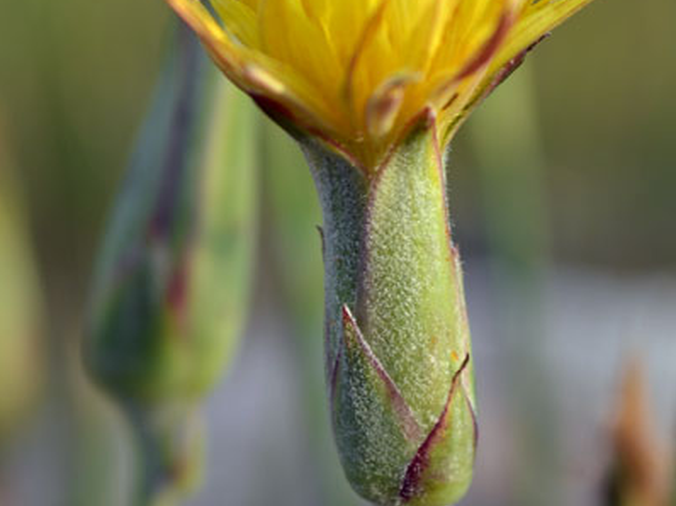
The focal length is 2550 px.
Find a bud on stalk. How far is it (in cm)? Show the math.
Pixel: (175, 248)
Edge pixels: (152, 432), (189, 34)
Size in pixels = √((189 − 152)² + (432 − 34)²) = 400 px
Real size ≈ 2.6 cm
Distance from the camera = focal length × real size / size in pixels = 2550 × 2.6 / 400 = 16.6 cm
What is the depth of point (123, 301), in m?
0.164
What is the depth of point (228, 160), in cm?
16.3
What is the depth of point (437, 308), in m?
0.128
